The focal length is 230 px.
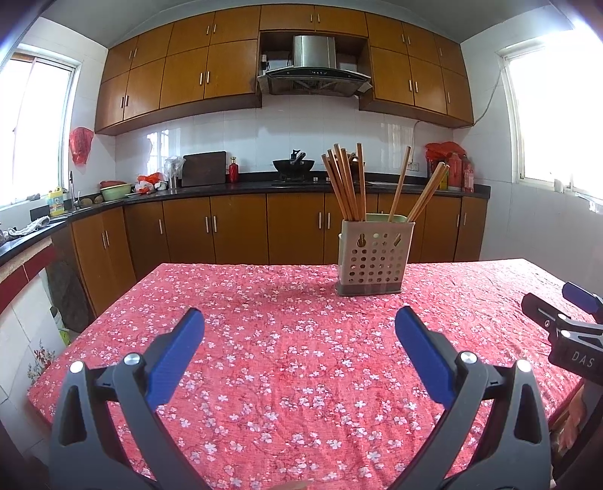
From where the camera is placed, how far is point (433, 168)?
1.945m

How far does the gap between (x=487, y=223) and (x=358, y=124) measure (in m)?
1.543

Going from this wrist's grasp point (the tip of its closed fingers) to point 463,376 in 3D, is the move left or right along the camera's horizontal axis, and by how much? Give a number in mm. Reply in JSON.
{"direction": "right", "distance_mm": 56}

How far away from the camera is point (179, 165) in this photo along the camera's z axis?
71.58 inches

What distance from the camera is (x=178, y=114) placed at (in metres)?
1.653

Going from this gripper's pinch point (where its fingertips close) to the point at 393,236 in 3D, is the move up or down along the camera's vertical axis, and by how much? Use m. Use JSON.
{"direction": "up", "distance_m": 0.052}

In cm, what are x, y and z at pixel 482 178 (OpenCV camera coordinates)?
(174.8, -64.7, 165.0)

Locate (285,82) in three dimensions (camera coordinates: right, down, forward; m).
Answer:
(-0.118, -1.298, 1.508)

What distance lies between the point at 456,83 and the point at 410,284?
7.692ft

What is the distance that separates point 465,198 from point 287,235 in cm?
153.0

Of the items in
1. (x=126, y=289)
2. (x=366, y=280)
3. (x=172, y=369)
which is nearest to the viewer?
(x=172, y=369)

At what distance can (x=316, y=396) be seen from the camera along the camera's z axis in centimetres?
21.5

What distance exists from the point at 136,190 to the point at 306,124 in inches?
66.79

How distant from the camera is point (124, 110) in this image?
4.406 ft

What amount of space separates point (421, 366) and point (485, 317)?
38.3 centimetres

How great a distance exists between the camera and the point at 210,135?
1.859 metres

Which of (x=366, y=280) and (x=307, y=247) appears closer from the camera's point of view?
(x=366, y=280)

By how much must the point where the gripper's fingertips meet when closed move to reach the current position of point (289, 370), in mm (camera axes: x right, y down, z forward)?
(-14, 117, 123)

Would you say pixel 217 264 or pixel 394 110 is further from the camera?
pixel 394 110

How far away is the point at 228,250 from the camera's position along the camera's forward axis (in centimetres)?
158.0

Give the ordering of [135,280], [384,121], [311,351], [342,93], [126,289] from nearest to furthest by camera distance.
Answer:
[311,351] < [126,289] < [135,280] < [342,93] < [384,121]

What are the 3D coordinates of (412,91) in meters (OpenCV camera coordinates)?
(0.960, -1.334, 1.491)

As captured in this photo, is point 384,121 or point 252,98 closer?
point 252,98

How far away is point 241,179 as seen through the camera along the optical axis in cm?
197.5

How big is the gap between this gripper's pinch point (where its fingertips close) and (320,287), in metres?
0.340

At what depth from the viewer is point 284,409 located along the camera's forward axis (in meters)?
0.197

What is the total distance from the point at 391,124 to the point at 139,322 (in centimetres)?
239.4
